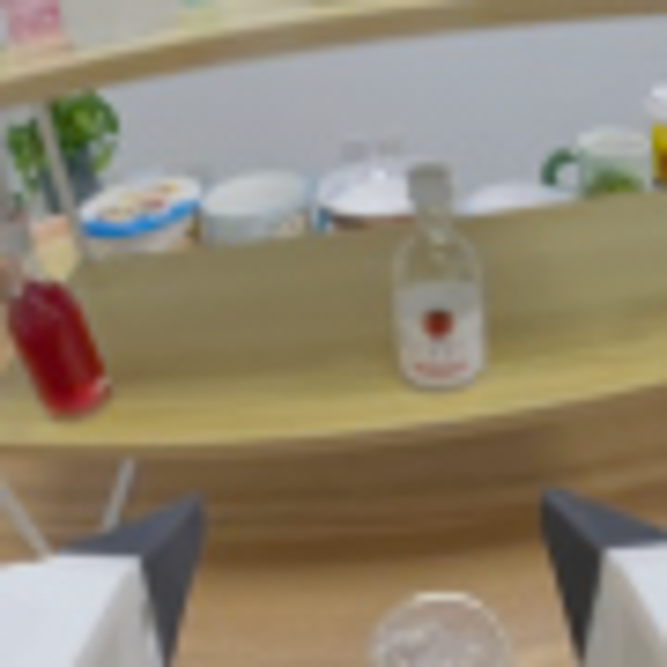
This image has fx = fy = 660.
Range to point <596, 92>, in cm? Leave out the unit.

195.6

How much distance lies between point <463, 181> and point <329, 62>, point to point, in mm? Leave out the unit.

620

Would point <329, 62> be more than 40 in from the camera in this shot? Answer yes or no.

yes

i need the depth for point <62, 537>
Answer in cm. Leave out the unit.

44.4

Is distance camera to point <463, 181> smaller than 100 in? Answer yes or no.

yes

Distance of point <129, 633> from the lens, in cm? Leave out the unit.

9.4

